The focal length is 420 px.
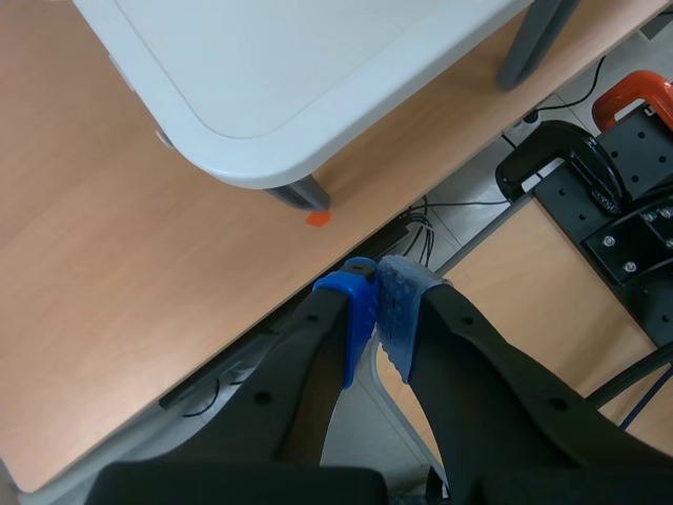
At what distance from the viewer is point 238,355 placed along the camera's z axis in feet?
2.134

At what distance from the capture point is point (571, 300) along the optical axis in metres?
0.406

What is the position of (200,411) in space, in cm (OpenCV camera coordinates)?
(-41.9, 45.2, 123.2)

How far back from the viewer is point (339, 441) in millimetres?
1221

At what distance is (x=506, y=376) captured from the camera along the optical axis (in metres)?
0.072

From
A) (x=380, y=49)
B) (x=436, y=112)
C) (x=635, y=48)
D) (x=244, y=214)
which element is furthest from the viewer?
(x=635, y=48)

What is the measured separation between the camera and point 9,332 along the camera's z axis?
1.679 ft

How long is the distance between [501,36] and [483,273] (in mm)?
252

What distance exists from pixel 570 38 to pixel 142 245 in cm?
52.6

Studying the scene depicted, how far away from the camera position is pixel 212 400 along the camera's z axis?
122.7 cm

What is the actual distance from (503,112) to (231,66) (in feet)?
1.012

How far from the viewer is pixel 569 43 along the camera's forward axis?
1.378 ft

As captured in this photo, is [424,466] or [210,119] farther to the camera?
[424,466]

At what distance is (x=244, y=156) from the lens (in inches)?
9.27

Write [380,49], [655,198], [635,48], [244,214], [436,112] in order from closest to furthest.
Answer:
[380,49]
[655,198]
[436,112]
[244,214]
[635,48]

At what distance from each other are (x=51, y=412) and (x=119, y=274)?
0.195 m

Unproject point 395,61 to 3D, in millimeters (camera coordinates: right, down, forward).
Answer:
(30, -109, 225)

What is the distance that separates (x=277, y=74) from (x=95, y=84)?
41.1 cm

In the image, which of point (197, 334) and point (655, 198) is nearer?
point (655, 198)

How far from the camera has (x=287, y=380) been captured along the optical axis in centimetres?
7.2

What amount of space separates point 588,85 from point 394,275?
4.002 feet

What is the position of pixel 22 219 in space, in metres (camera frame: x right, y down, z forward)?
(-0.401, -0.053, 0.516)

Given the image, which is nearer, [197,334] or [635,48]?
[197,334]
